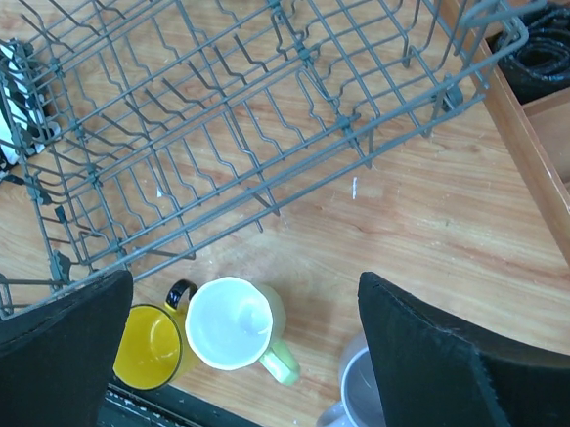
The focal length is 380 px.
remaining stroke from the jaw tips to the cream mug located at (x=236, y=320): 120mm.
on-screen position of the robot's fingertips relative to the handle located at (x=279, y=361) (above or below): Above.
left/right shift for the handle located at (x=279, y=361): 23mm right.
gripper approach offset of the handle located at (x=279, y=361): 50mm.
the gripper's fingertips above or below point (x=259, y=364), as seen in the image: Above.
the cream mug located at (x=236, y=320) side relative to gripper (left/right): Left.
